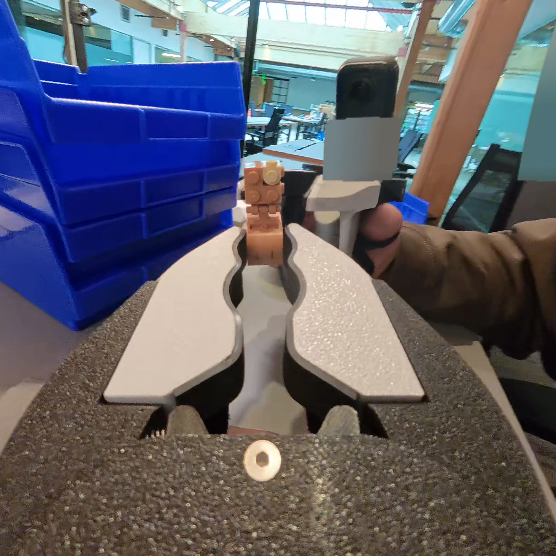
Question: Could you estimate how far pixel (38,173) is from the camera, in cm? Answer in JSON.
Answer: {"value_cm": 17.4}

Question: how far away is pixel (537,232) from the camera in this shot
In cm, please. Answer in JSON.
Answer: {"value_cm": 34.2}

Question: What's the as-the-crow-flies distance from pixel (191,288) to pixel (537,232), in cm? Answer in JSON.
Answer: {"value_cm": 40.0}

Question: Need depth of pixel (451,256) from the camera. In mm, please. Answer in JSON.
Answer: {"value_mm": 337}

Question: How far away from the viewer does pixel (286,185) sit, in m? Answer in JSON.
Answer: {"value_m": 0.191}

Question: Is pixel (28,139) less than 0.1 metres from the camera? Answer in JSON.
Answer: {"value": false}

